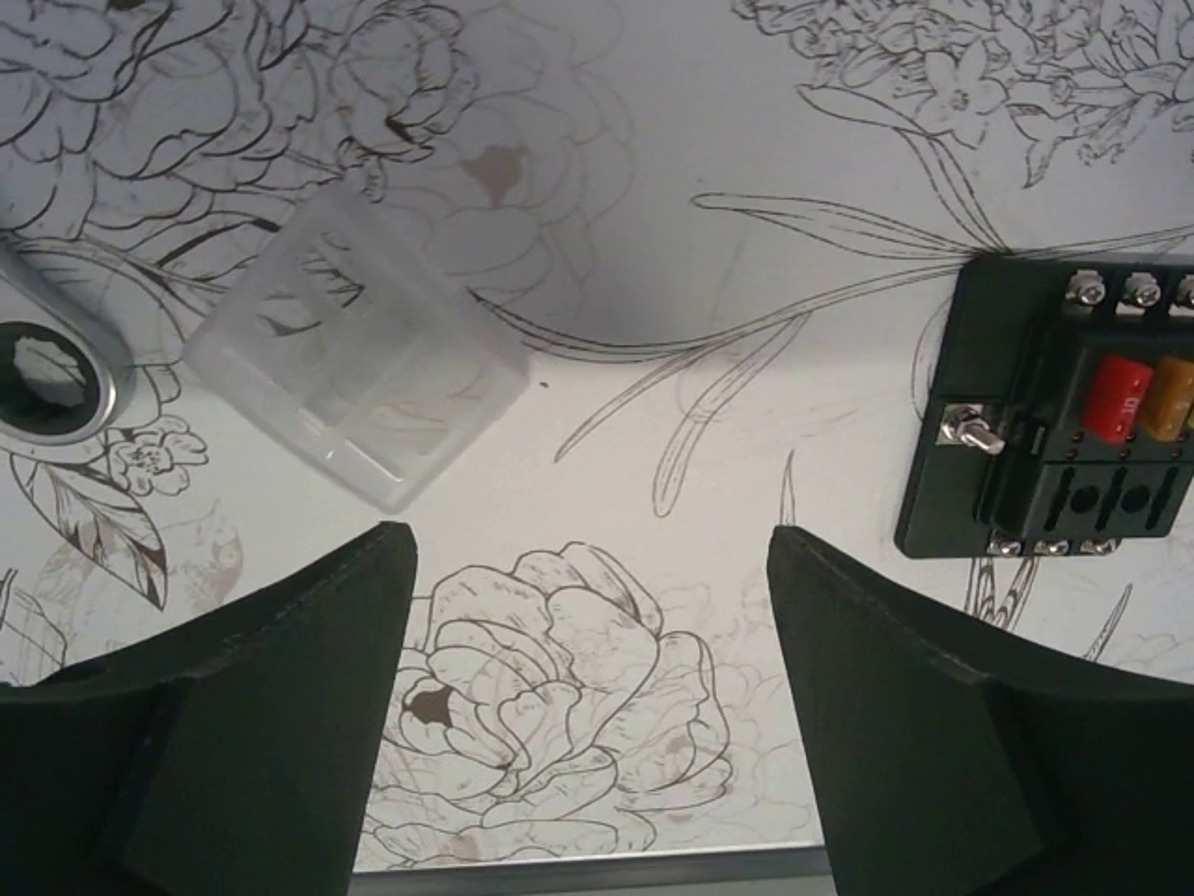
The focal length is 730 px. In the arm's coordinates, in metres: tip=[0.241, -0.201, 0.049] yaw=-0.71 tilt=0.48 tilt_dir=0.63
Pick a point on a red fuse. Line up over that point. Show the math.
Red fuse: pixel (1122, 381)
Spot straight below the gripper: (553, 450)
Error right in the picture ≈ 0.130 m
Error up in the picture ≈ 0.023 m
Picture right, in the arm's axes = (cos(yaw), sin(yaw)) = (cos(-0.71), sin(-0.71)) = (0.758, -0.652)
Picture up, in the arm's axes = (-sin(yaw), cos(yaw)) = (0.652, 0.758)
Move = error right × picture right + error up × picture up = 0.130 × (0.758, -0.652) + 0.023 × (0.652, 0.758) = (0.114, -0.067) m
Target = tip + move = (0.241, -0.201) + (0.114, -0.067) = (0.355, -0.268) m
Distance to move = √(0.114² + (-0.067)²) = 0.132 m
Lined up to begin with (within 0.02 m)? 0.132 ≥ 0.02, so no
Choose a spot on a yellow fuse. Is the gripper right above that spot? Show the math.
Yellow fuse: pixel (1163, 415)
Spot straight below the gripper: (553, 450)
Error right in the picture ≈ 0.144 m
Error up in the picture ≈ 0.015 m
Picture right, in the arm's axes = (cos(yaw), sin(yaw)) = (cos(-0.71), sin(-0.71)) = (0.758, -0.652)
Picture up, in the arm's axes = (-sin(yaw), cos(yaw)) = (0.652, 0.758)
Move = error right × picture right + error up × picture up = 0.144 × (0.758, -0.652) + 0.015 × (0.652, 0.758) = (0.119, -0.083) m
Target = tip + move = (0.241, -0.201) + (0.119, -0.083) = (0.360, -0.284) m
Distance to move = √(0.119² + (-0.083)²) = 0.145 m
Lined up (within 0.02 m)? 0.145 ≥ 0.02, so no
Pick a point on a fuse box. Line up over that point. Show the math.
Fuse box: pixel (1055, 448)
Spot straight below the gripper: (553, 450)
Error right in the picture ≈ 0.126 m
Error up in the picture ≈ 0.003 m
Picture right, in the arm's axes = (cos(yaw), sin(yaw)) = (cos(-0.71), sin(-0.71)) = (0.758, -0.652)
Picture up, in the arm's axes = (-sin(yaw), cos(yaw)) = (0.652, 0.758)
Move = error right × picture right + error up × picture up = 0.126 × (0.758, -0.652) + 0.003 × (0.652, 0.758) = (0.097, -0.080) m
Target = tip + move = (0.241, -0.201) + (0.097, -0.080) = (0.338, -0.281) m
Distance to move = √(0.097² + (-0.080)²) = 0.126 m
Lined up to begin with (within 0.02 m)? 0.126 ≥ 0.02, so no
